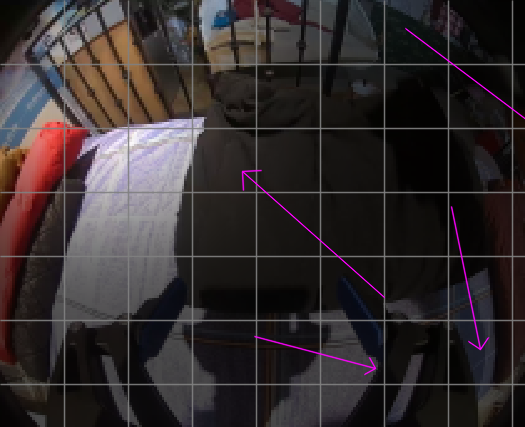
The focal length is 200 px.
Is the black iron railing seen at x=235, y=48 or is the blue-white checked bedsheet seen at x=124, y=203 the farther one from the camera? The black iron railing.
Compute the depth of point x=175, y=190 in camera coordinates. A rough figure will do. 11 inches.
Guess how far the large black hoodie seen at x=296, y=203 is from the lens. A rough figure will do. 10 inches.
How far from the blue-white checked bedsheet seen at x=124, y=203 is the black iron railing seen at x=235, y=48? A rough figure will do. 23 inches.
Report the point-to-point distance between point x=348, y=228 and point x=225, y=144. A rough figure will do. 8 inches.
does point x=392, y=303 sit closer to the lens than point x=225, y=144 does Yes.
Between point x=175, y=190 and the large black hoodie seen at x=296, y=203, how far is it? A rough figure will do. 7 inches.
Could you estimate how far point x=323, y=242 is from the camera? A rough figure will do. 9 inches.
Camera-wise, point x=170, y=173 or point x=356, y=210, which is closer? Point x=356, y=210.
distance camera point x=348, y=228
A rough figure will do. 9 inches.
